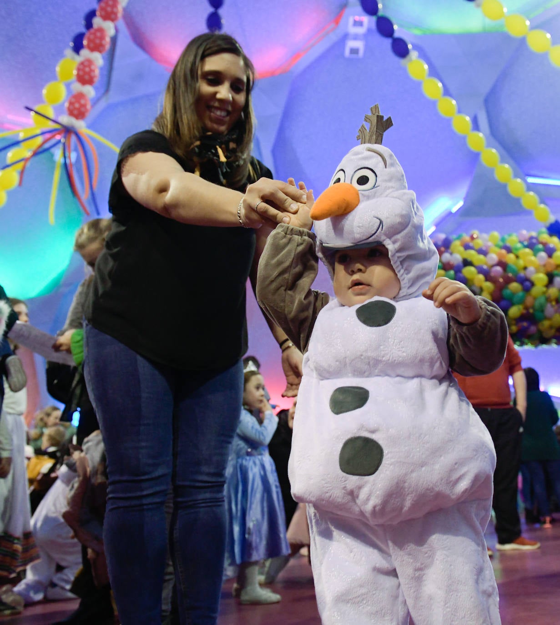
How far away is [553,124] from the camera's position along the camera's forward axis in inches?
298

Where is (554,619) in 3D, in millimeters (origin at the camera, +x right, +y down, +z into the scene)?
(768, 859, 1951)

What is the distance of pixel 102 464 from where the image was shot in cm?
240

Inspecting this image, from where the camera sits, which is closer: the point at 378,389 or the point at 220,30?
the point at 378,389

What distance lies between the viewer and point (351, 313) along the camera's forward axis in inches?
51.0

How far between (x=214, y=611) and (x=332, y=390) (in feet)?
1.69

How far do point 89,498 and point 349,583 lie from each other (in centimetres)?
144

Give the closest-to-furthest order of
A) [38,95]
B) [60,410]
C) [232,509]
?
[232,509] → [60,410] → [38,95]

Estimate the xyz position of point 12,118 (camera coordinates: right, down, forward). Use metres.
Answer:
(-2.80, -2.03, 7.30)

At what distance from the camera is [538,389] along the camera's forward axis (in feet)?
18.9

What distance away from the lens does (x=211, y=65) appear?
1536mm

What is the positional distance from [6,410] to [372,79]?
549 cm

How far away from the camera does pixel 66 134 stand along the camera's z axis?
6.32 m

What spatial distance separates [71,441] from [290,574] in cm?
151

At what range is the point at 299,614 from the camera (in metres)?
2.38

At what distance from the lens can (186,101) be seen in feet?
4.98

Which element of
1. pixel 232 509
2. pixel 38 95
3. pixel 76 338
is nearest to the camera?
pixel 76 338

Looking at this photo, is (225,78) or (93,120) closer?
(225,78)

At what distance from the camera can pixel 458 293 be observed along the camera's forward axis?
1137 mm

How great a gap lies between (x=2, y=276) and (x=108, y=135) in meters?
1.97

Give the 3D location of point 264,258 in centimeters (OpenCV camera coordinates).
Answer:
(-3, -11, 138)

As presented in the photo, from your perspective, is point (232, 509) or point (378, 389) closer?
point (378, 389)

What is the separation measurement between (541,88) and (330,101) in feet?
7.35
